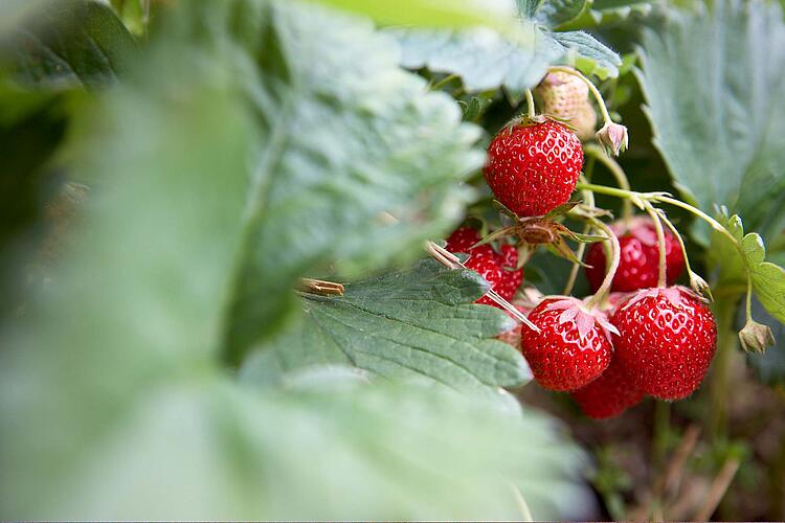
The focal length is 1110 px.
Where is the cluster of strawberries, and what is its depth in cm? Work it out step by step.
Location: (601, 323)
Opposite edges: (497, 135), (664, 399)
Apparent size = √((664 - 497)² + (399 - 135)²) = 312 px
True size ≈ 7.1 cm
Depth = focal length · true size / apparent size = 1110 · 7.1 / 312 = 25.3 cm
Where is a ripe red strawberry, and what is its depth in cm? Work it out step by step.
Location: (665, 341)
Opposite edges: (655, 289), (676, 399)
Apparent size = √((676 - 655)² + (399 - 289)²) = 112 px
True size ≈ 2.5 cm
Depth = focal length · true size / apparent size = 1110 · 2.5 / 112 = 24.8 cm
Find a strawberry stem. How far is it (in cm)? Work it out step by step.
Location: (693, 275)
Opposite edges: (660, 209), (710, 298)
Apparent size = √((710 - 660)² + (298 - 209)²) = 102 px
True size ≈ 2.3 cm
Depth = focal length · true size / apparent size = 1110 · 2.3 / 102 = 25.0 cm
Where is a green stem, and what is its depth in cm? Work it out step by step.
Location: (662, 200)
Opposite edges: (576, 185), (737, 242)
Apparent size = √((737 - 576)² + (242 - 185)²) = 171 px
True size ≈ 3.9 cm
Depth = focal length · true size / apparent size = 1110 · 3.9 / 171 = 25.3 cm
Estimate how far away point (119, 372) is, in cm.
15.6
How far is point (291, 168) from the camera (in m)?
0.175
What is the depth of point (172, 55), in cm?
16.6
